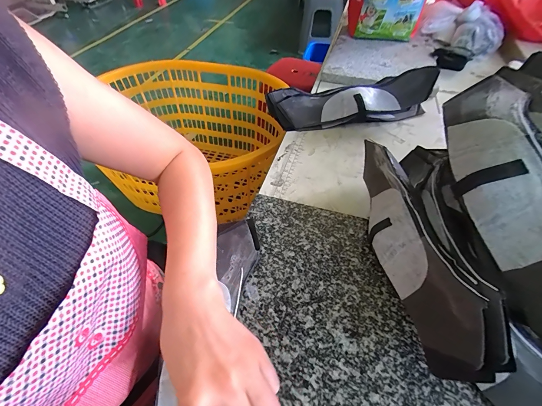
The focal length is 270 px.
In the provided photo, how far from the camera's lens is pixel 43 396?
0.653 feet

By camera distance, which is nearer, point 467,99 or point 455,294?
point 455,294

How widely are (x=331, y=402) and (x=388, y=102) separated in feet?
1.747

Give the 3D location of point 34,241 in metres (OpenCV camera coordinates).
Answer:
(-0.168, 0.027, 0.194)

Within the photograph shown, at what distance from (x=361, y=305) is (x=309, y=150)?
12.01 inches

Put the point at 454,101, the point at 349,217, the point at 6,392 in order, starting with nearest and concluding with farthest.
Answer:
1. the point at 6,392
2. the point at 454,101
3. the point at 349,217

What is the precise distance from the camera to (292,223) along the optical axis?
396mm

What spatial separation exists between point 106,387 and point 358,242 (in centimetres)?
32.0

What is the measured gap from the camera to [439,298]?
269mm

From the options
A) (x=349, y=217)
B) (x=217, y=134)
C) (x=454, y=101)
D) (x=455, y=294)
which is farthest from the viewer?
(x=217, y=134)

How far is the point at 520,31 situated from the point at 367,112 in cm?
69.3

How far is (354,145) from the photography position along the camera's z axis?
0.539m

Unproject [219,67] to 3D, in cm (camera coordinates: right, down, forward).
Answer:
(-16.6, -43.3, 87.3)

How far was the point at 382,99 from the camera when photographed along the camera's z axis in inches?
22.28

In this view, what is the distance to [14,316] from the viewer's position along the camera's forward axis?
18.2cm

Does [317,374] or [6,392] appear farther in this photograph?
[317,374]

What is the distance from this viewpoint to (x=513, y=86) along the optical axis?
0.291m

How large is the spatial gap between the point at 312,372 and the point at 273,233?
172mm

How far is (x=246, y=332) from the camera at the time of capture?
0.244m

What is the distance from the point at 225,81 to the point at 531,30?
901 millimetres

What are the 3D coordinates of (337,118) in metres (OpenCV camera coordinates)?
(0.133, -0.169, 0.548)

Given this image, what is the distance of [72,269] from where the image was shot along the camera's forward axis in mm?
209
